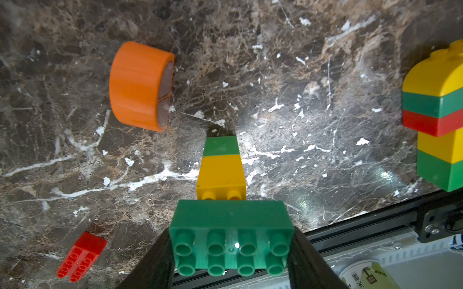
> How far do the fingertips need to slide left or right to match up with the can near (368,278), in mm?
It comes to 214 mm to the right.
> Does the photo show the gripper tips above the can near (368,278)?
Yes.
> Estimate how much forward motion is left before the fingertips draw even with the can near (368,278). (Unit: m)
Looks like 0.072 m.
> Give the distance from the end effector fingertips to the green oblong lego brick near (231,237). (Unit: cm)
It measures 1.6 cm.
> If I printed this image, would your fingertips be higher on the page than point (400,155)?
No.
